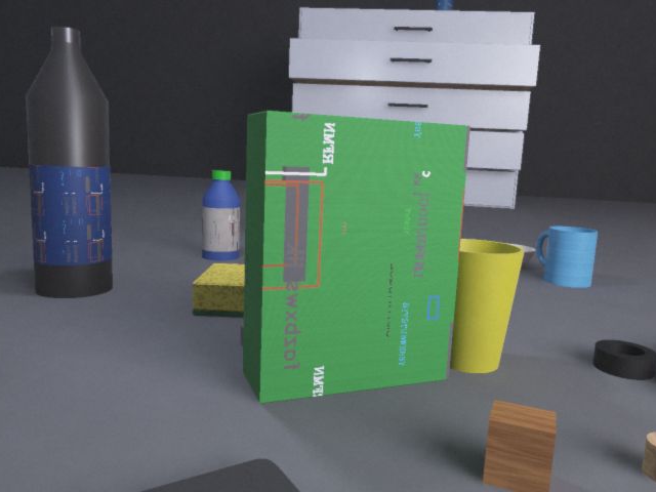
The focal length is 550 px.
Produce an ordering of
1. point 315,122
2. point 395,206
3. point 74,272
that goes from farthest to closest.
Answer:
point 74,272 → point 395,206 → point 315,122

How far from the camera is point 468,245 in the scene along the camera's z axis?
1.725 ft

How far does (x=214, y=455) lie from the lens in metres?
0.338

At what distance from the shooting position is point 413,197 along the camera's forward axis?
421mm

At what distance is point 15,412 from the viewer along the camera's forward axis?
0.382 meters

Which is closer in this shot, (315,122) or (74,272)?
(315,122)

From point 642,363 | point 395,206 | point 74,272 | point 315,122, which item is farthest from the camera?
point 74,272

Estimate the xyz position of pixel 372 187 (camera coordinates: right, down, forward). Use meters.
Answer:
(0.033, -0.044, 0.408)

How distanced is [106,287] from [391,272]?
0.419m

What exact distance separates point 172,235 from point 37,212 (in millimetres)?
494

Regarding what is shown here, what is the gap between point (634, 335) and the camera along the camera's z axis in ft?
1.983

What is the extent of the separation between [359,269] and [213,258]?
1.754ft

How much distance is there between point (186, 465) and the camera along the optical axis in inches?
12.83

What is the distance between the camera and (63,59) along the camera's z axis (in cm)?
63.1

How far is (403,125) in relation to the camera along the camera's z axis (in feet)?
1.337

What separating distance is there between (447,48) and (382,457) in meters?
1.757

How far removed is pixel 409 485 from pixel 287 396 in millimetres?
128

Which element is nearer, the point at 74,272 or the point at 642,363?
the point at 642,363

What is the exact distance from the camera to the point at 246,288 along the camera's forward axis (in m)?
0.443

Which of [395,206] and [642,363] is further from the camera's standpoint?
[642,363]

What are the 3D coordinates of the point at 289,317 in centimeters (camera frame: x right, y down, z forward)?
(-2.8, 5.2, 40.3)

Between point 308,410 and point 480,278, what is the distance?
7.05 inches

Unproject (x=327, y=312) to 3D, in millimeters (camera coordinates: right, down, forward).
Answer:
(0, 50, 413)
